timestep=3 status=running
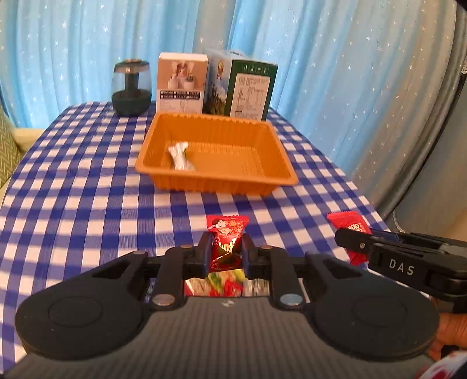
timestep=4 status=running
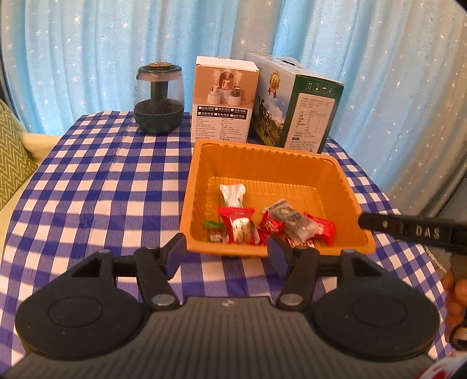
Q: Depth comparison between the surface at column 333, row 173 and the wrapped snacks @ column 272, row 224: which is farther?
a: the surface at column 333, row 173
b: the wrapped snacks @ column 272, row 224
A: a
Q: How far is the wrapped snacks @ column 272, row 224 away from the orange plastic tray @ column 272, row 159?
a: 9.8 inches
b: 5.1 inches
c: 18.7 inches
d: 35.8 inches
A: b
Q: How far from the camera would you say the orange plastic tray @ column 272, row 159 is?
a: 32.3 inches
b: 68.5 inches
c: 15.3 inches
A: c
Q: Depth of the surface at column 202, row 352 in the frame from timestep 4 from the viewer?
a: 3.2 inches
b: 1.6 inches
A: b
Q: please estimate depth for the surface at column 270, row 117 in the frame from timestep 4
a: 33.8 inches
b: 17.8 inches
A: b
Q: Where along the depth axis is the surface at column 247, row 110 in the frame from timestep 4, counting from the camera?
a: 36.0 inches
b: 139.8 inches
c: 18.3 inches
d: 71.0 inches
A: c
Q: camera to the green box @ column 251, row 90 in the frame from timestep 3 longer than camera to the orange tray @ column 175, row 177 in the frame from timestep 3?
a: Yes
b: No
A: a
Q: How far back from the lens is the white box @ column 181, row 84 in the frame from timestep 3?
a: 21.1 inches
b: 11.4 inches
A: a
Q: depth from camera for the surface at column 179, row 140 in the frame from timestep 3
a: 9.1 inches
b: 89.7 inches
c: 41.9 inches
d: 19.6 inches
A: d
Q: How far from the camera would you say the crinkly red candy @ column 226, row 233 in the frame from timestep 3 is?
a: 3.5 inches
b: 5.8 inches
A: b
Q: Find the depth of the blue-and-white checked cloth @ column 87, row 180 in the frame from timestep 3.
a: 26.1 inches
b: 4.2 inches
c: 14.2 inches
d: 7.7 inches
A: c
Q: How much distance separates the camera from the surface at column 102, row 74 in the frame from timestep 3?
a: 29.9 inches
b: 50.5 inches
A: a
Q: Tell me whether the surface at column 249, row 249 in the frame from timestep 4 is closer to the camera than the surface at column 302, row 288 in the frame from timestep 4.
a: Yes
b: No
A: b
